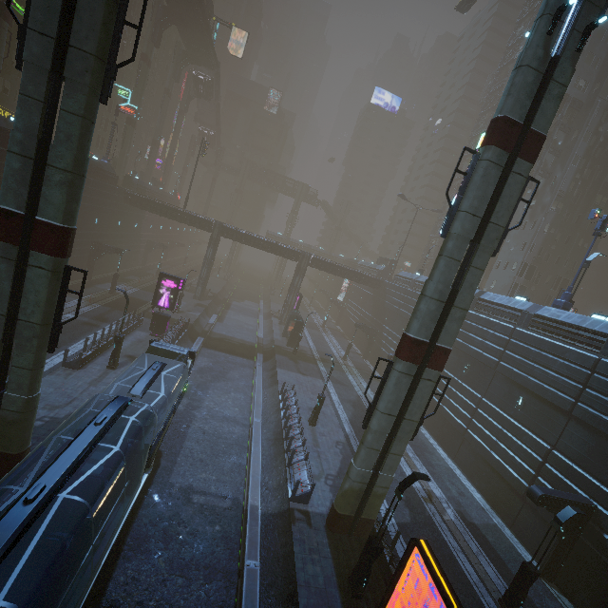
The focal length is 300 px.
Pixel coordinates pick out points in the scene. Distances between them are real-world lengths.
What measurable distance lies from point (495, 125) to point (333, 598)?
19.1 metres

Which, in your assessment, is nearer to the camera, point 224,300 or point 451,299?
point 451,299

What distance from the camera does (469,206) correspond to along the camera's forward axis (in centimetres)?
1188

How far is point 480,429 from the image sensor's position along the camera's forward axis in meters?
23.2

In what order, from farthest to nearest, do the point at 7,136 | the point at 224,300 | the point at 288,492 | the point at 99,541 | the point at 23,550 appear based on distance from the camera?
the point at 224,300 → the point at 7,136 → the point at 288,492 → the point at 99,541 → the point at 23,550

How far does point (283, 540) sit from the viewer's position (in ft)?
45.4

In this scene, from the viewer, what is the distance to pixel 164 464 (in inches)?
648

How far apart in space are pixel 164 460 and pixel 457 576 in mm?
15773

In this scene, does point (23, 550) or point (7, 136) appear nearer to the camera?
point (23, 550)

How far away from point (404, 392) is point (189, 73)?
75645 mm

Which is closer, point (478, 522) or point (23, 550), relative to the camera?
point (23, 550)

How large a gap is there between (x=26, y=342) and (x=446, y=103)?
322 feet

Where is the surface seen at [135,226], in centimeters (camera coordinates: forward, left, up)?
(4819, 2673, 1227)

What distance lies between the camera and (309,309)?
70.0 meters

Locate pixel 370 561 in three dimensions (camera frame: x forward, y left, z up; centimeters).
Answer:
(1171, -254, -994)

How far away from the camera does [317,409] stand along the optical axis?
2266 centimetres

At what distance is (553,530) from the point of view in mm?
16969

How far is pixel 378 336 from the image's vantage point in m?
44.2

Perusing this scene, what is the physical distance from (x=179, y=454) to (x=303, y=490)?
7398mm

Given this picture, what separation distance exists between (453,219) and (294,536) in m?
15.4

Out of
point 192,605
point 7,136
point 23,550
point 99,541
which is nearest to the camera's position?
point 23,550

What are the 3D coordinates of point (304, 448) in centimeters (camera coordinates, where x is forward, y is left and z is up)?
(1997, -3, -952)

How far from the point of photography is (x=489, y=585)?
48.0ft
